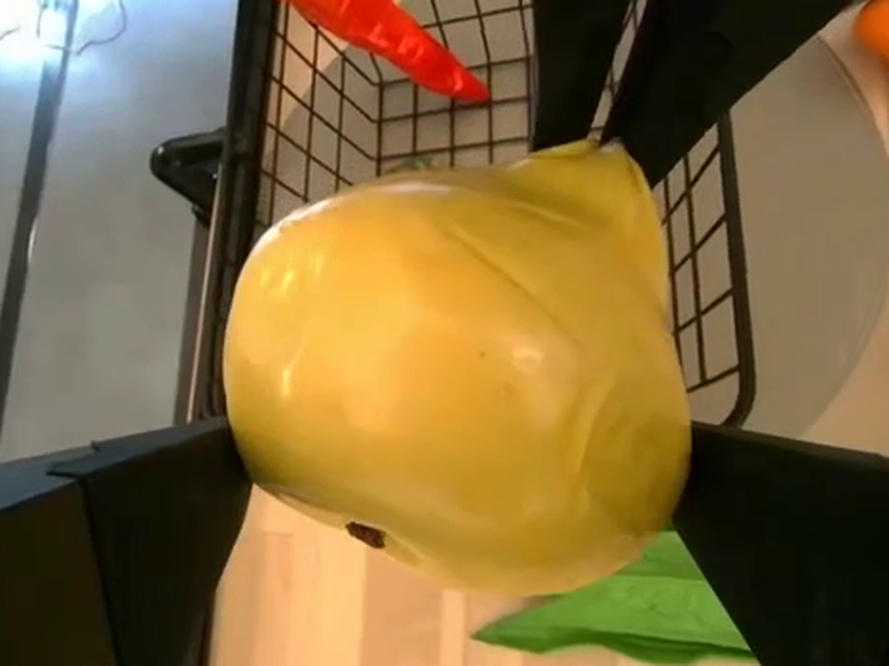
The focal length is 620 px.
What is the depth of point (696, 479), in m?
0.095
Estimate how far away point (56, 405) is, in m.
0.427
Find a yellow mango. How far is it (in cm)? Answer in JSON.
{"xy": [456, 370], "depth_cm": 8.2}
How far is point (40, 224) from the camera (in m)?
0.445
